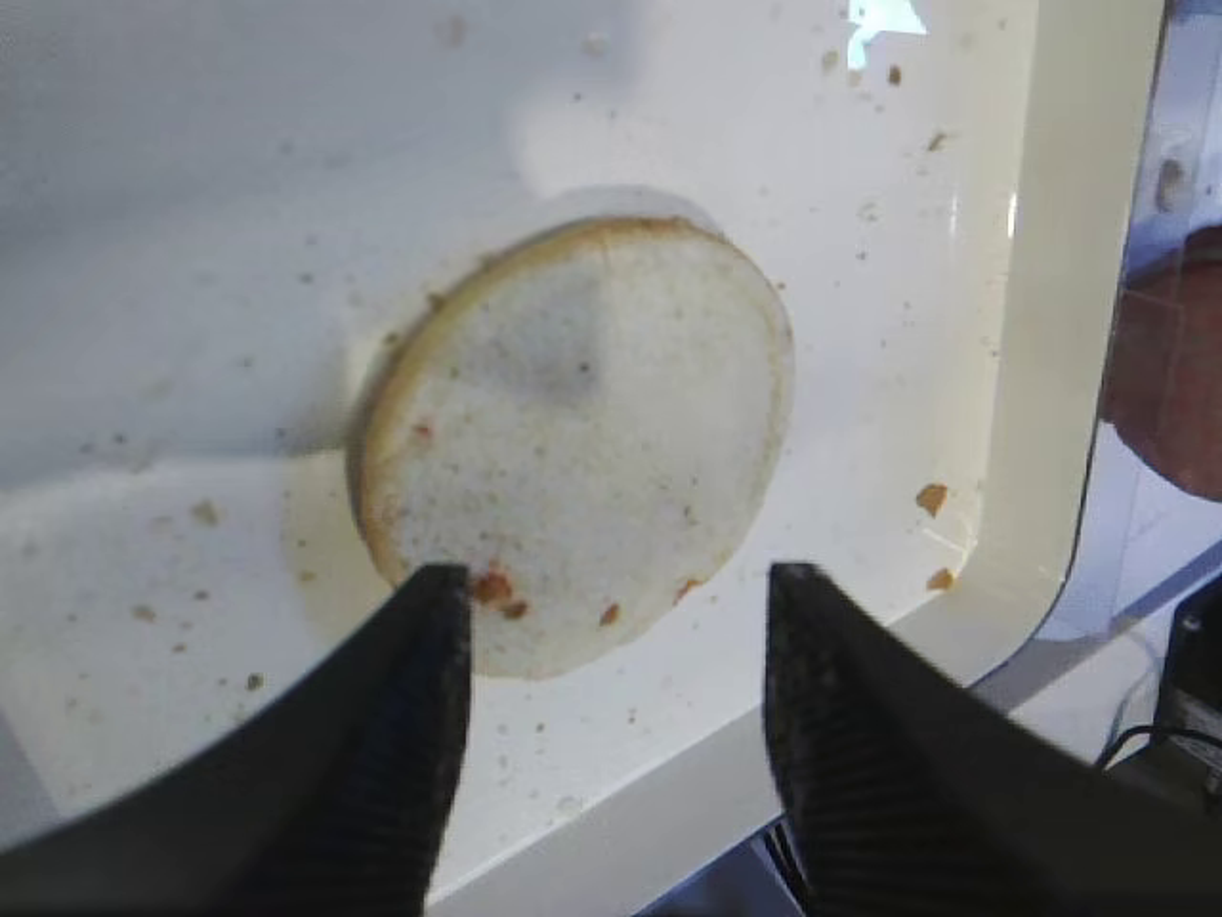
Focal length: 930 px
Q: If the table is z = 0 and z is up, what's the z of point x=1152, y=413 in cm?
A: Approx. 0.0 centimetres.
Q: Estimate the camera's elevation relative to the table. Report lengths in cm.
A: Approx. 13.6 centimetres.
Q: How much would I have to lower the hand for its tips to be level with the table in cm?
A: Approx. 5.1 centimetres.
